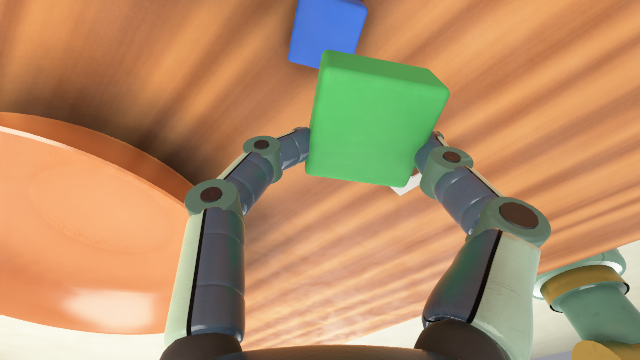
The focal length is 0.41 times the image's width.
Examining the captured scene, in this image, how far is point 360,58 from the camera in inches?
3.20

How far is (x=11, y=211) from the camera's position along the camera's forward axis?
0.781ft

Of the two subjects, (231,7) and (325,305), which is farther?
(325,305)

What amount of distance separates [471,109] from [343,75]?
0.533 ft

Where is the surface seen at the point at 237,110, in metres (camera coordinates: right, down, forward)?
(-0.057, -0.048, 0.193)

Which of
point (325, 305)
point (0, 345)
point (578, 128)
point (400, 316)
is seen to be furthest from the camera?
point (0, 345)

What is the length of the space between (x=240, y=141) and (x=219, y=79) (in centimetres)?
4.8

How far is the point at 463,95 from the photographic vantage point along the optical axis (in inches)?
7.41

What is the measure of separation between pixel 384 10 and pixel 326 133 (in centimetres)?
11.5

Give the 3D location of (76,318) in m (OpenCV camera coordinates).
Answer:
(-0.252, 0.144, 0.287)

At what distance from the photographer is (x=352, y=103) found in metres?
0.074

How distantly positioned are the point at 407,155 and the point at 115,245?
313 mm

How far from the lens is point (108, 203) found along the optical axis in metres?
0.241

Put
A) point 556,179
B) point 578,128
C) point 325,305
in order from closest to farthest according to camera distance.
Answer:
point 578,128 < point 556,179 < point 325,305

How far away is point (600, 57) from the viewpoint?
6.82 inches

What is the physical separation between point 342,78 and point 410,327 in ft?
9.650

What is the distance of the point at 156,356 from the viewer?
292.5cm

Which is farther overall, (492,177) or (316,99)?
(492,177)

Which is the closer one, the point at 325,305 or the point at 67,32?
the point at 67,32

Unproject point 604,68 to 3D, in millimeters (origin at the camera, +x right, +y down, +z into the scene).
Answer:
(183, -72, 178)

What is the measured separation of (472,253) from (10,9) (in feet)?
0.804

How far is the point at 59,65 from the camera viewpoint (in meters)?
0.171

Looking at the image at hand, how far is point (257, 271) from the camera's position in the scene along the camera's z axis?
0.331 metres
